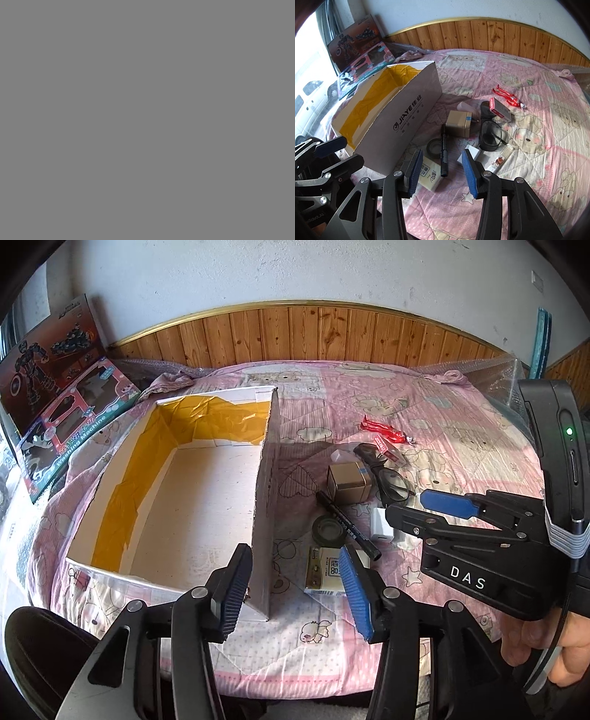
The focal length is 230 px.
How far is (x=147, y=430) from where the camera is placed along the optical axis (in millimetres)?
319

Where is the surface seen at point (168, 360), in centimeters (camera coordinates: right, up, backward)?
(-45.7, 46.5, -62.3)

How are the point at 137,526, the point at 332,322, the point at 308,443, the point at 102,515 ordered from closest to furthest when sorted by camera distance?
the point at 102,515
the point at 137,526
the point at 308,443
the point at 332,322

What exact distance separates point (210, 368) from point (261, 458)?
0.658 metres

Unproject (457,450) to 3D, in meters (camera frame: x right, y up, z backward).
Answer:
(0.368, 0.091, -0.411)

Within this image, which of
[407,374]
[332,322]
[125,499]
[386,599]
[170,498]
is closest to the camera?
[386,599]

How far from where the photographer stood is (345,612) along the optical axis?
232mm

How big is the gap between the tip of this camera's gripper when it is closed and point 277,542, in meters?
0.171

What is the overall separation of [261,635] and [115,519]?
251 mm

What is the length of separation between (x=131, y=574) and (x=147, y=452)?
0.203 m

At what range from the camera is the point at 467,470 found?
14.62 inches

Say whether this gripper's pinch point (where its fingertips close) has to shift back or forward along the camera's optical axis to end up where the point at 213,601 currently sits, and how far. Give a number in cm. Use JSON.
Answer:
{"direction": "back", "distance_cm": 5.8}

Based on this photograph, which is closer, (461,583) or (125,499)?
(461,583)

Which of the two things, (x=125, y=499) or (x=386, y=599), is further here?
(x=125, y=499)

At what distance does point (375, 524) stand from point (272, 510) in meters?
0.138

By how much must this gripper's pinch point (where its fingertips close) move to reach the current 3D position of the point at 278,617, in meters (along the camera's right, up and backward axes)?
(-0.020, -0.111, -0.102)

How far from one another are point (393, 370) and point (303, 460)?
1.845 feet

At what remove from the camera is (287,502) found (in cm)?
33.6

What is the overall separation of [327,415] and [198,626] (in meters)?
0.481

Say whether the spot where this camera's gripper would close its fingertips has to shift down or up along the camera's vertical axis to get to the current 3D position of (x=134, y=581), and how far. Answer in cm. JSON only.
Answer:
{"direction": "down", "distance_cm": 3.8}

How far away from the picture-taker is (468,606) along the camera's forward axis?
213 millimetres

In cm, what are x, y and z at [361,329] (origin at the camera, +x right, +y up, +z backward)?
(21.3, 51.8, -57.4)

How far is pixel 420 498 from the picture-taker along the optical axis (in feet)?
0.628

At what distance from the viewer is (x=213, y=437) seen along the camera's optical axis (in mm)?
405

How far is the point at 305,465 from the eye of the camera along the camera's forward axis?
0.384m

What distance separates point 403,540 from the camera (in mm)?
290

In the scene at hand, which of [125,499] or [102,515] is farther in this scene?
[125,499]
